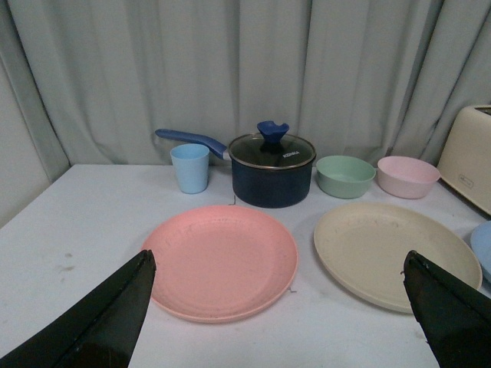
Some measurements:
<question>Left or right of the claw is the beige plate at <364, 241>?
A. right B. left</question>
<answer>A</answer>
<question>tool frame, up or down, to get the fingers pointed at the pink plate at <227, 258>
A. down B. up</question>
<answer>A</answer>
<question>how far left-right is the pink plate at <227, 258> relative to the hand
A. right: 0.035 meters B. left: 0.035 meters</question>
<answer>B</answer>
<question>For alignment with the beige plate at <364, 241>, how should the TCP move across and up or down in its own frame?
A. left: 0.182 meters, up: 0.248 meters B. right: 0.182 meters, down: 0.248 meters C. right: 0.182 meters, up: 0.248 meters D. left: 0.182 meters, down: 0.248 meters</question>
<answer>B</answer>
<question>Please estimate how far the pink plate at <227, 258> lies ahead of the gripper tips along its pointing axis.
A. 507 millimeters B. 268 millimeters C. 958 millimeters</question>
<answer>B</answer>
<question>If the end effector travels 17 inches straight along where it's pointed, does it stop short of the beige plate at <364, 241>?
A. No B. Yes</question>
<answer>A</answer>
